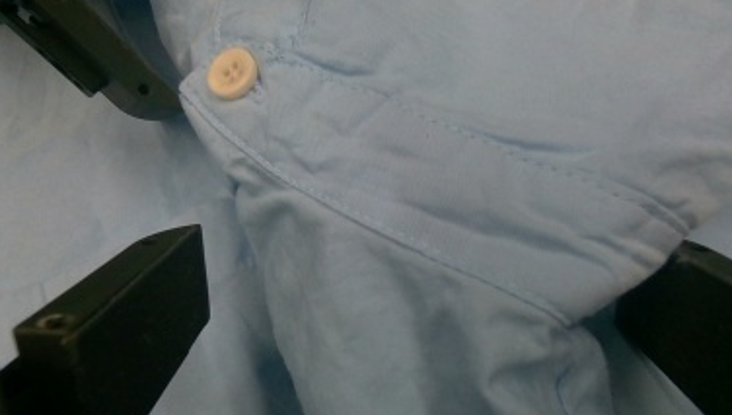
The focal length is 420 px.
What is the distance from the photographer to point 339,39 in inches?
3.32

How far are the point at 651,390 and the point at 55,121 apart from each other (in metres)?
0.19

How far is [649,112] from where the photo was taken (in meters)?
0.07

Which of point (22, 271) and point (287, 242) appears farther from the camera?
point (22, 271)

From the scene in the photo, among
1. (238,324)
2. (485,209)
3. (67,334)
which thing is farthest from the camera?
(238,324)

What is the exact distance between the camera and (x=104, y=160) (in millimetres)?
141

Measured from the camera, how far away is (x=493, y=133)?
0.07 m

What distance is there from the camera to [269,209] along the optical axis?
80 mm

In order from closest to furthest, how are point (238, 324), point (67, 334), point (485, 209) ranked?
point (67, 334) → point (485, 209) → point (238, 324)

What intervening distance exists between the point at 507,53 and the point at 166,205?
10.6 cm

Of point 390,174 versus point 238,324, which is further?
point 238,324

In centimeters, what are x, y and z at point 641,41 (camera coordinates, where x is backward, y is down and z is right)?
(-7.5, -3.0, 4.9)

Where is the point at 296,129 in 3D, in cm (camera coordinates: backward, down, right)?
(-8.0, -1.5, -1.3)

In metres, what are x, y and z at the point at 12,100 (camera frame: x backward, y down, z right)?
(-0.158, -0.040, -0.132)

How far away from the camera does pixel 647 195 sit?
6.9 centimetres

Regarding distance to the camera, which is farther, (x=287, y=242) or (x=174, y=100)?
(x=174, y=100)

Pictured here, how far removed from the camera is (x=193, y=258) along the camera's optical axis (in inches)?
3.08

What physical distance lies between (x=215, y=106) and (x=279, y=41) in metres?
0.02

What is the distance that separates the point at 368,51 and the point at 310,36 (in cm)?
1.3

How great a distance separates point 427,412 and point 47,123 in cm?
16.1

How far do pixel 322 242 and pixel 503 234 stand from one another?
3.1 cm

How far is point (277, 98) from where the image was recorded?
0.08 metres

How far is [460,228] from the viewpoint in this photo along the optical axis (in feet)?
0.24
